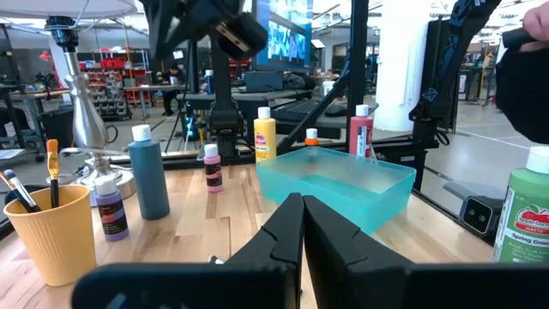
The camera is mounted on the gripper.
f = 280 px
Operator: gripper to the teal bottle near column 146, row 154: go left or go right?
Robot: Left
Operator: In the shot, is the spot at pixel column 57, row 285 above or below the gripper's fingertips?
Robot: Below
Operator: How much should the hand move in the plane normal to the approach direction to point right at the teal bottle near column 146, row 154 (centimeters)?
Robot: Left: 22.9 centimeters and down: 9.8 centimeters
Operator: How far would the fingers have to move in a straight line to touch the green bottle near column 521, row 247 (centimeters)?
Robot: ~32.6 centimeters
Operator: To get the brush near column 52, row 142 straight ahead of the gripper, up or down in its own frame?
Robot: Down
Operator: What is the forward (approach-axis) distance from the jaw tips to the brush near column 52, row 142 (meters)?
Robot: ~0.235 meters
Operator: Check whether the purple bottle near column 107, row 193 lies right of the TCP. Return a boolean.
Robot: False
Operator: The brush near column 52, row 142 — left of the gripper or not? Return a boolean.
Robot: True
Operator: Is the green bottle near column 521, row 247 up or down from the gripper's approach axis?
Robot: Down
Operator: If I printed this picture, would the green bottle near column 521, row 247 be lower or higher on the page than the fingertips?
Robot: Lower
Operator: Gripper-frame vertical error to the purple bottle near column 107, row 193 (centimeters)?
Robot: Down: 13.9 centimeters
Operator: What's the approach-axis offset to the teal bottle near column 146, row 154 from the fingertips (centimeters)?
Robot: ~33.7 centimeters
